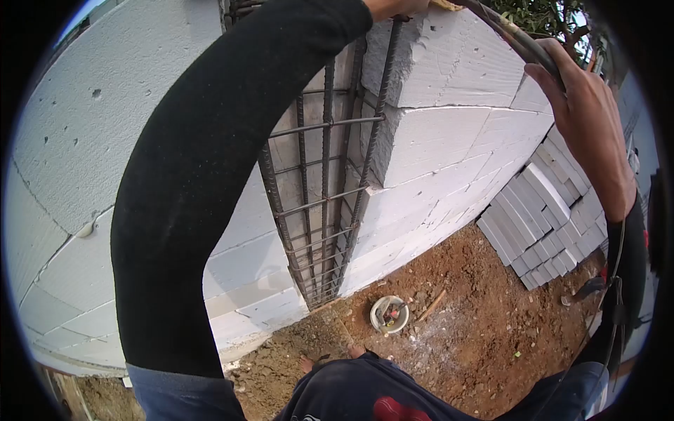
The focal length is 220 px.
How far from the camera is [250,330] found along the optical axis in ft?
3.263

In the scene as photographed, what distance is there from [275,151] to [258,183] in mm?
112

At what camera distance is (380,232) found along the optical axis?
685mm

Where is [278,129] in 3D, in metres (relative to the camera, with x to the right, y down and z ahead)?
(-0.093, -0.154, 0.325)

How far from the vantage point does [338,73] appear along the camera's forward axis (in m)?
0.288

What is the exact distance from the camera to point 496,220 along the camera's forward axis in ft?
4.922

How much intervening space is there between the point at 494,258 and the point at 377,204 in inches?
67.55

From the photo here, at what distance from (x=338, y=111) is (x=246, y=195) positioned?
220 millimetres

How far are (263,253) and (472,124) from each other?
56.8cm

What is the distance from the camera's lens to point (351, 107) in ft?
1.119

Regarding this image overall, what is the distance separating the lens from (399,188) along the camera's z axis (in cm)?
48.6

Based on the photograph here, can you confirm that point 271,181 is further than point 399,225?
No

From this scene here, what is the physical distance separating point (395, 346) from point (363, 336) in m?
0.237

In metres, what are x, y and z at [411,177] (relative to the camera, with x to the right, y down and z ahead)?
(0.180, -0.107, 0.475)

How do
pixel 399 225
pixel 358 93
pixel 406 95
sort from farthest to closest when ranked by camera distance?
1. pixel 399 225
2. pixel 358 93
3. pixel 406 95

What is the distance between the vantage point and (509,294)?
4.326 feet

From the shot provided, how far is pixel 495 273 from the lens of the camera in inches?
57.43

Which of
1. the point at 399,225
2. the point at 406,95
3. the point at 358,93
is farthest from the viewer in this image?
the point at 399,225

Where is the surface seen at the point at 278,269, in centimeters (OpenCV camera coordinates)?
(-14.5, 12.1, 53.1)

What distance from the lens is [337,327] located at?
4.289ft

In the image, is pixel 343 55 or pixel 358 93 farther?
pixel 358 93

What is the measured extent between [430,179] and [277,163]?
0.389 meters
